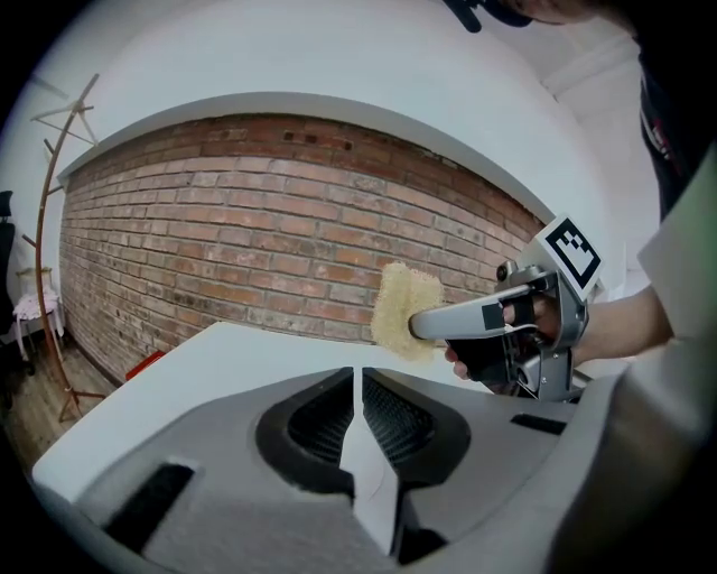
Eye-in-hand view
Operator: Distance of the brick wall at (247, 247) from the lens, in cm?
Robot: 45.1 cm.
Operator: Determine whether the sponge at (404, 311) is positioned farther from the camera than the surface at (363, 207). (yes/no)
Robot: No.
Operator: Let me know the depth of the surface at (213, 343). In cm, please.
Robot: 34.4 cm.
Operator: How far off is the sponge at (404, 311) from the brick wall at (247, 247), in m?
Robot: 0.503 m.
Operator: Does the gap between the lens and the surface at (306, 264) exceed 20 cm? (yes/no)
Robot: Yes.
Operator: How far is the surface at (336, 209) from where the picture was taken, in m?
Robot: 0.475 m.
